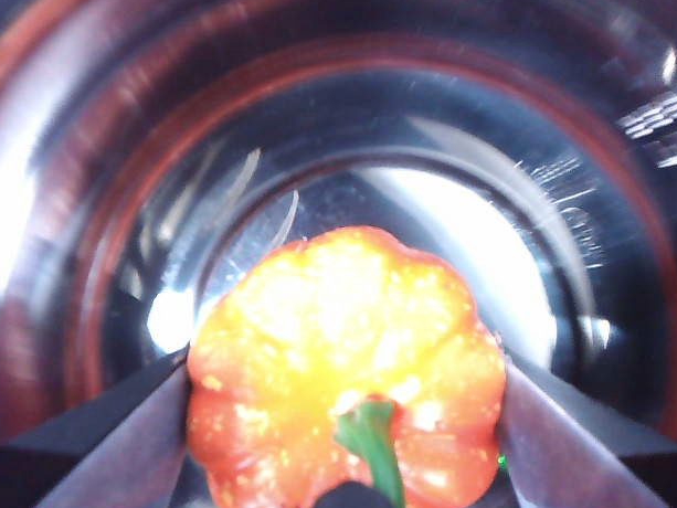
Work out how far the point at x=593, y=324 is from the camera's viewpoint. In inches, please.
7.1
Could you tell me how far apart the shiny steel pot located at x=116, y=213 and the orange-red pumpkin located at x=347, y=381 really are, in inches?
3.4
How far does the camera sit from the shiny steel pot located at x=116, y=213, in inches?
5.7
